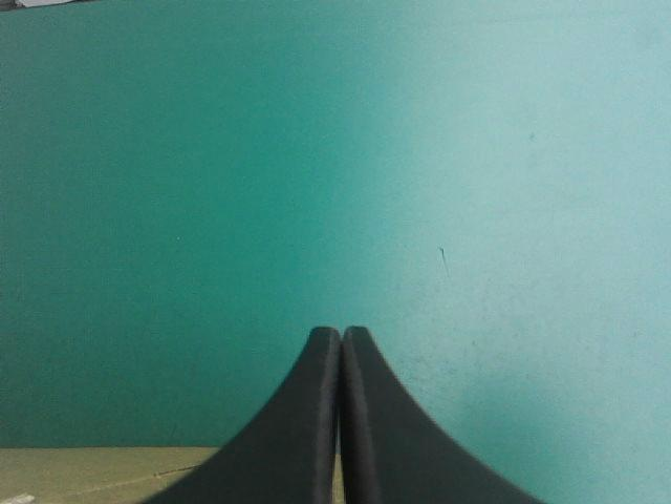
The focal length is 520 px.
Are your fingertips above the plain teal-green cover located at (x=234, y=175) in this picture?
no
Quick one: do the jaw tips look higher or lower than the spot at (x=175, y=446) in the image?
higher
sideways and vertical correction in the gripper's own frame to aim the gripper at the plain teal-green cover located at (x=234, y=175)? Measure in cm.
7.4 centimeters to the left / 2.3 centimeters down
